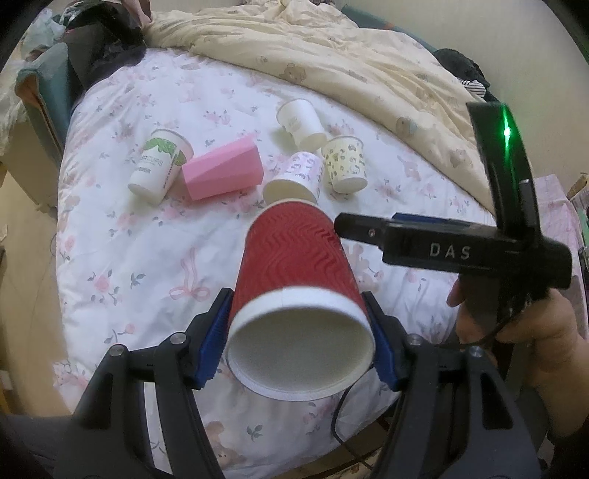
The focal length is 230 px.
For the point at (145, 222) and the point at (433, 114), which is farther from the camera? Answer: The point at (433, 114)
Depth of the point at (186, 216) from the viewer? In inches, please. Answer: Around 10.2 in
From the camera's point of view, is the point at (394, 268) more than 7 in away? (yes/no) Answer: Yes
